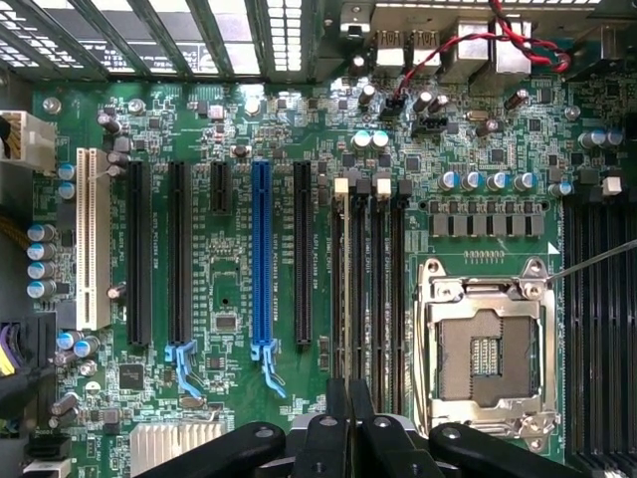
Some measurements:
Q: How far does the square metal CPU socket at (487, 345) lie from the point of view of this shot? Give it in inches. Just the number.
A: 8.0
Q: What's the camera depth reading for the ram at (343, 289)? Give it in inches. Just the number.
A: 7.9
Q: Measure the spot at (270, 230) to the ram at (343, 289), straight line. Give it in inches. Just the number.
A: 1.9
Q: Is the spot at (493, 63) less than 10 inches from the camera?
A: yes
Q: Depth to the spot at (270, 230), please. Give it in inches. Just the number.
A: 7.8
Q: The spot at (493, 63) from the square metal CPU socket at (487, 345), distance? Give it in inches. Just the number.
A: 5.5
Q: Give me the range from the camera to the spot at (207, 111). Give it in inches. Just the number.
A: 7.9
